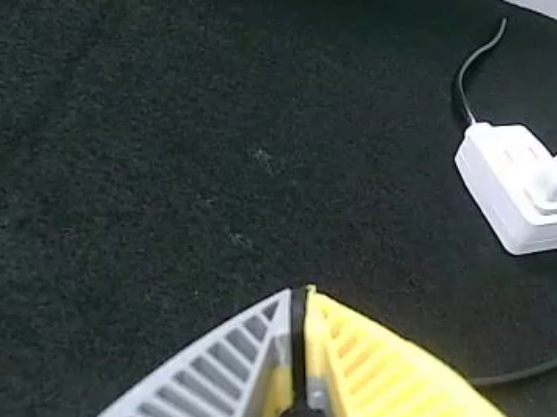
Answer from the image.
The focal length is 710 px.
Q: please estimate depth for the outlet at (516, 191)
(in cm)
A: roughly 23.8 centimeters
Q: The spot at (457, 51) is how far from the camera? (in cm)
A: roughly 33.1 centimeters
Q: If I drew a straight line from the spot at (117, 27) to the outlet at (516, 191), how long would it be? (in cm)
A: roughly 15.6 centimeters
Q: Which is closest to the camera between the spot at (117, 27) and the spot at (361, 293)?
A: the spot at (361, 293)
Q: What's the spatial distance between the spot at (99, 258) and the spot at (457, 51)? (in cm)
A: roughly 20.8 centimeters
